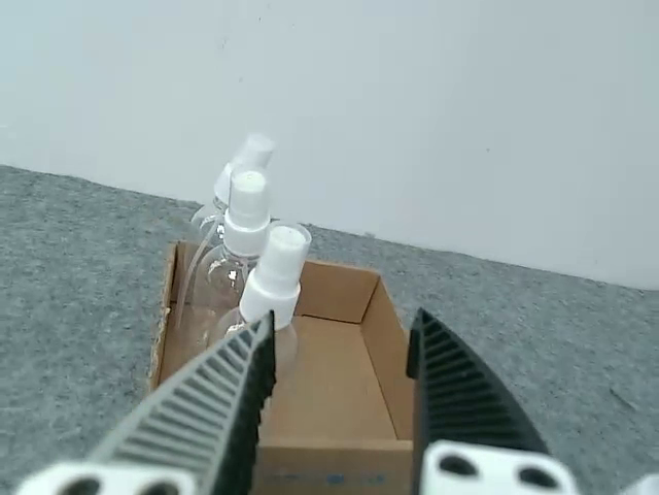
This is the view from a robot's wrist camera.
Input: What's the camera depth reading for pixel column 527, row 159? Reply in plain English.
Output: 51.4 cm, roughly.
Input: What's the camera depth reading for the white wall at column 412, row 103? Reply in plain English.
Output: 46.3 cm, roughly.
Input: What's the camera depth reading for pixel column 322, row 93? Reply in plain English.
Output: 44.8 cm, roughly.
